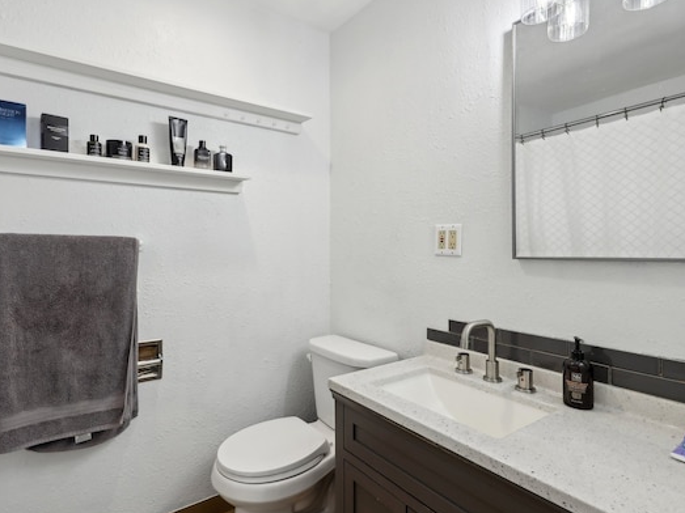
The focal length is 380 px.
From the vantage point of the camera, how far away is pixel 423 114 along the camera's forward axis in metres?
1.59

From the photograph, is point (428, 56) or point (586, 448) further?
point (428, 56)

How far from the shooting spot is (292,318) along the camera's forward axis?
1.98 meters

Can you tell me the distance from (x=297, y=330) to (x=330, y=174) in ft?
2.88

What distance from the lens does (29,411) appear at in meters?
1.27

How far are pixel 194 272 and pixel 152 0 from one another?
118cm

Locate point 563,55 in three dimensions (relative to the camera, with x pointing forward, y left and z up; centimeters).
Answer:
(119, -68, 62)

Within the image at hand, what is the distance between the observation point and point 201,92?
1572 millimetres

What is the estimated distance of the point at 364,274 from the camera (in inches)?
74.4

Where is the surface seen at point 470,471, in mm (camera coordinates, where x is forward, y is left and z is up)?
(866, -283, -480)

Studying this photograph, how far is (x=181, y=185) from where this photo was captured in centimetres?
162

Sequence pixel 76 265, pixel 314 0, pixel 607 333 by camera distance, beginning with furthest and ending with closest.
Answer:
pixel 314 0 → pixel 76 265 → pixel 607 333

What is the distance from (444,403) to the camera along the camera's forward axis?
1.32 metres

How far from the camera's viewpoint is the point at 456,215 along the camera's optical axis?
4.85 feet

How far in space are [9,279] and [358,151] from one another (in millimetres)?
1527

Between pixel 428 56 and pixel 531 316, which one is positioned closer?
pixel 531 316

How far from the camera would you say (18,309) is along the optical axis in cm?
126

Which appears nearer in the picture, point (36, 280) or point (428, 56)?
point (36, 280)

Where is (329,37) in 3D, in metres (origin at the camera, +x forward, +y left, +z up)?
(2.10, 0.08, 1.24)

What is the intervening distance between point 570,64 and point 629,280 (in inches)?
26.1

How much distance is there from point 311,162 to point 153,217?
860 millimetres

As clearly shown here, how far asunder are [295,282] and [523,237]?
44.3 inches

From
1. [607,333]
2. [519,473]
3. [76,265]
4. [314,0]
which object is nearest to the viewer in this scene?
[519,473]
